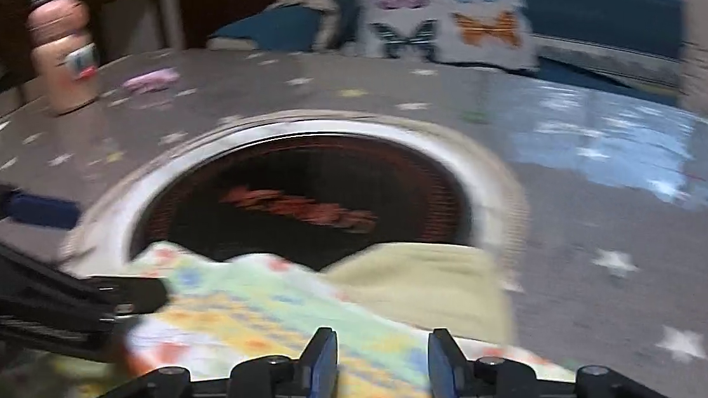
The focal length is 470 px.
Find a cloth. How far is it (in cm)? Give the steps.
Position in the image: (418, 285)
Edges: (329, 267), (508, 300)
Apparent size = sqrt((508 - 329)**2 + (300 - 267)**2) = 182 px
Physical size ~ 9.6 cm
Depth = focal length * physical size / apparent size = 470 * 9.6 / 182 = 24.8 cm
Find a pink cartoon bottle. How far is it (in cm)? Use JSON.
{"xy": [65, 59], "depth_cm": 47.1}
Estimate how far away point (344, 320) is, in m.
0.196
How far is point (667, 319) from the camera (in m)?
0.211
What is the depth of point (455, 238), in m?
0.279
